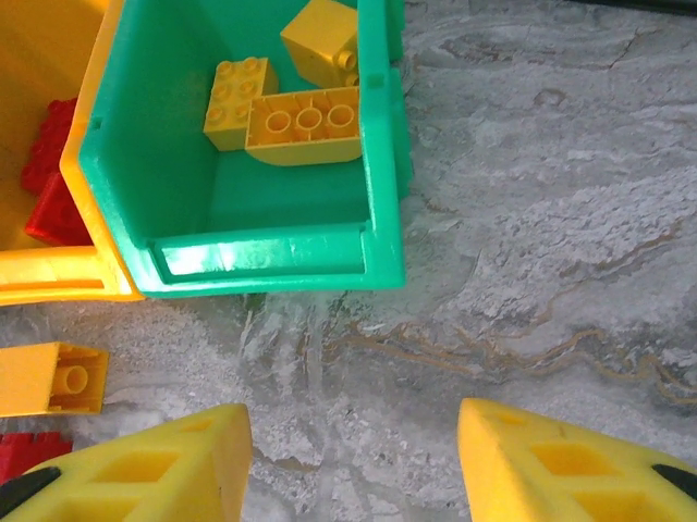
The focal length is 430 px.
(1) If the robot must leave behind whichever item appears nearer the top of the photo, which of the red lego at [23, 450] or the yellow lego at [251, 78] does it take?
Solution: the red lego
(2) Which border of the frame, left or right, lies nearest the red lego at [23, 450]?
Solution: left
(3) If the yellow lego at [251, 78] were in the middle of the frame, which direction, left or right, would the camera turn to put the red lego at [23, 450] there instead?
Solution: left
